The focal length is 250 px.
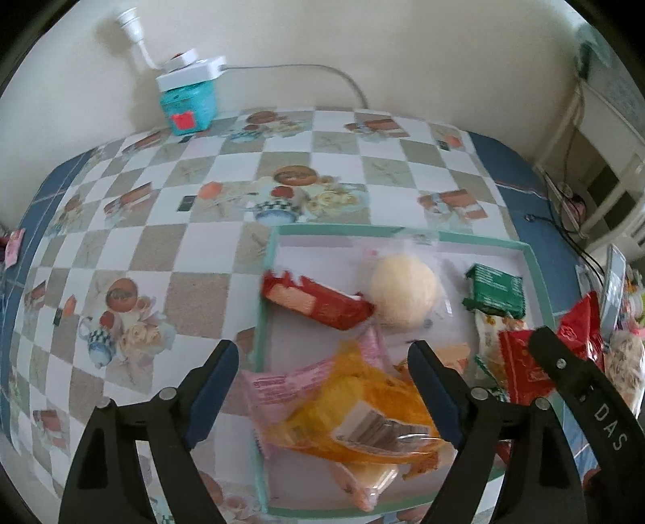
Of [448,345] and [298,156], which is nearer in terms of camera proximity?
[448,345]

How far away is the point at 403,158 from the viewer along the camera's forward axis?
11.96 inches

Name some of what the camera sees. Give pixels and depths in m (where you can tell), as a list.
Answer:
- white power adapter (191, 74)
- red foil packet (581, 322)
- orange-yellow packet (355, 410)
- red wafer packet (318, 300): 0.163 m
- green packet (494, 290): 0.189 m

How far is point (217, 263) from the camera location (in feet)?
0.722

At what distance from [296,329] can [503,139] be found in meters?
0.579

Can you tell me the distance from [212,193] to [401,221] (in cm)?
21.7

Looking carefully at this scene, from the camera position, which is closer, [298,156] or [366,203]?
[366,203]

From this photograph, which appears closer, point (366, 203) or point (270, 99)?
point (366, 203)

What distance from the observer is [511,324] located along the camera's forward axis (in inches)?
6.92

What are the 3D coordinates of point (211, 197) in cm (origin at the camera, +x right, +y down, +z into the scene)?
(-12.7, -9.2, 25.7)

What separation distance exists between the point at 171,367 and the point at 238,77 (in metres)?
0.437

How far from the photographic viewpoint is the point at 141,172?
0.935 ft

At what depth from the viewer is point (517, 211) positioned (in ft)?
0.923

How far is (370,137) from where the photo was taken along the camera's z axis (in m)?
0.324

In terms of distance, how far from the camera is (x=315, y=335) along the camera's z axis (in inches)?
7.59

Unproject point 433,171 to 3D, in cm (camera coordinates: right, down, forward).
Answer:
(15.5, -14.5, 29.5)

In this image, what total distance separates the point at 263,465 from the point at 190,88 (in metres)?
0.477

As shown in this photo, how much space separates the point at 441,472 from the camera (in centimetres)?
14.1
